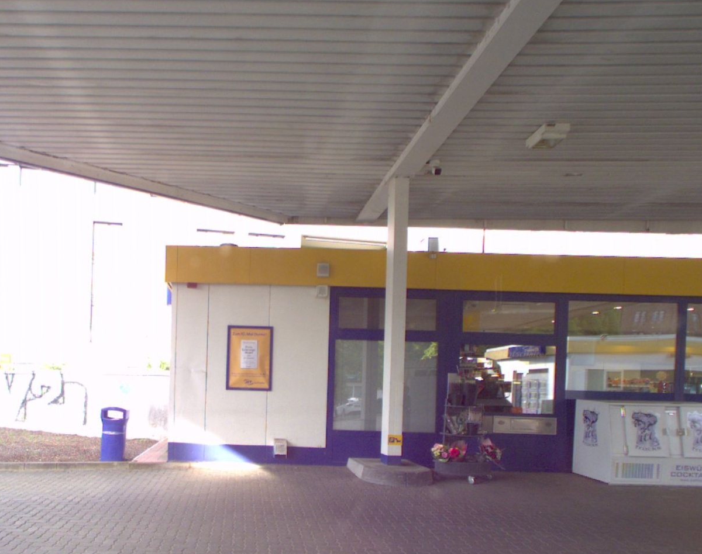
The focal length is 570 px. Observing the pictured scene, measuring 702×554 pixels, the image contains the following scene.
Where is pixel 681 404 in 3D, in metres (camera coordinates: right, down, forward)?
(4.70, 1.93, 9.52)

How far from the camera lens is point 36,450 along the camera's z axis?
31.3 ft

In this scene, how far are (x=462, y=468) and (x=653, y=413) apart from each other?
2.96 metres

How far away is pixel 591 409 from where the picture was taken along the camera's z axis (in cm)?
958

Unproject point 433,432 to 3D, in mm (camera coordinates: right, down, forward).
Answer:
(1294, 2482, 9500)

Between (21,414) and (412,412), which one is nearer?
(412,412)

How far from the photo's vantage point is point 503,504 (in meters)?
7.12

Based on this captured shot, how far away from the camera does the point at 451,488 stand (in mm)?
7777

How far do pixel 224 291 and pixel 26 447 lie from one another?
5.39m

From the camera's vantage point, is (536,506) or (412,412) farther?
(412,412)

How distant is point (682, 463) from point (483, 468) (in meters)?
2.89

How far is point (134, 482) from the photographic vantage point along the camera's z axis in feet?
23.9

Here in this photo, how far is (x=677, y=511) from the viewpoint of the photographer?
7463mm

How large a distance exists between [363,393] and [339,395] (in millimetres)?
404

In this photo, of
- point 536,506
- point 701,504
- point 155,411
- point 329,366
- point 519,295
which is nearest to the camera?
point 536,506

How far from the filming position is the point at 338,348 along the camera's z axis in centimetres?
956

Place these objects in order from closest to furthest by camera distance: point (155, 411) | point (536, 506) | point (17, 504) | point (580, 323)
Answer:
1. point (17, 504)
2. point (536, 506)
3. point (155, 411)
4. point (580, 323)

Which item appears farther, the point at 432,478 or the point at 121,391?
the point at 121,391

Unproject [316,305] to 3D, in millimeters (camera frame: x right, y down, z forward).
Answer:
(-602, 459, 9554)

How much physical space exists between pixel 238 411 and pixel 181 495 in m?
2.48

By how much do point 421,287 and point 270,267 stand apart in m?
2.46

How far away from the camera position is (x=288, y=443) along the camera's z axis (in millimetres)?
8995

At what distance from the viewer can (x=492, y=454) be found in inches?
336
